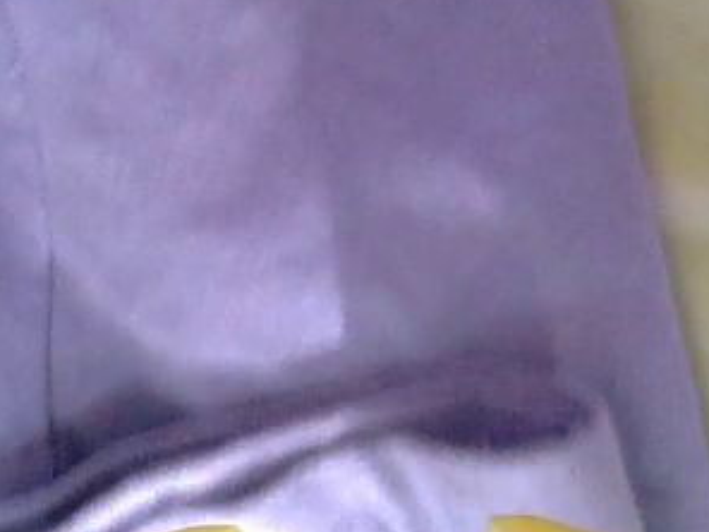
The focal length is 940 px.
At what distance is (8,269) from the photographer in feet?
0.514

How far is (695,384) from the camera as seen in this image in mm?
131

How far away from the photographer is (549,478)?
0.132 meters

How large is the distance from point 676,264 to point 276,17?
6.5 cm

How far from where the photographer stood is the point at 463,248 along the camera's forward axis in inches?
5.27

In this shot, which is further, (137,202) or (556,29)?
(137,202)

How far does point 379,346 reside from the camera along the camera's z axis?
139mm

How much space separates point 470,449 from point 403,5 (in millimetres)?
63

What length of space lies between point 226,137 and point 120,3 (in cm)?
2.6

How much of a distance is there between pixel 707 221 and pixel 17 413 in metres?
0.115

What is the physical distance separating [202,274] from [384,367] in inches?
1.22

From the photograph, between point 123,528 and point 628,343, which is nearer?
point 628,343

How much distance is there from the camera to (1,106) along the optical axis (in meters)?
0.149

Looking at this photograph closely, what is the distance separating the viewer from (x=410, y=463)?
137 millimetres

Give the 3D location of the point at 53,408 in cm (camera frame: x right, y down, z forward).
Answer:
(-5.1, 2.4, 15.9)

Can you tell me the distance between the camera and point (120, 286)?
14.8 cm

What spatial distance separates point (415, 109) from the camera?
13.0 centimetres

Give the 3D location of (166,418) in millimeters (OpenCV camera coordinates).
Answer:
(-30, 24, 152)

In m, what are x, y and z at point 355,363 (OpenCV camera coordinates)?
(0.000, 0.014, 0.140)

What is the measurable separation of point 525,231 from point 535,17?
29 mm
